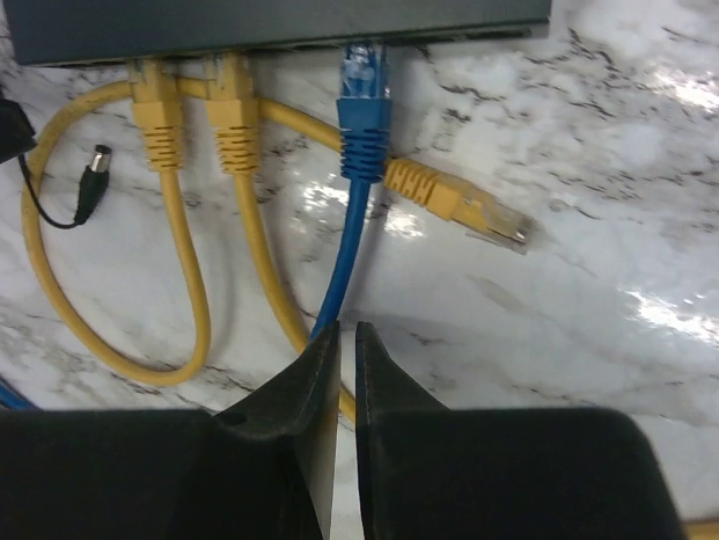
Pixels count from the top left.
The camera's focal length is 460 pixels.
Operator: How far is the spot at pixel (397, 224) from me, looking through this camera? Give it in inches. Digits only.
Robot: 6
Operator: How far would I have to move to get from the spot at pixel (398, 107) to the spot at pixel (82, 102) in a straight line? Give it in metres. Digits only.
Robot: 0.12
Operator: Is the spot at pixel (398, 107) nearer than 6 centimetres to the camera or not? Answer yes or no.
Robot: no
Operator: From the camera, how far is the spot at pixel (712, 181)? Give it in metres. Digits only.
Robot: 0.11
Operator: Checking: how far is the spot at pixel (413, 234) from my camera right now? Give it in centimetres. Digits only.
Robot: 14
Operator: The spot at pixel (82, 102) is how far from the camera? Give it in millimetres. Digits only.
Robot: 172
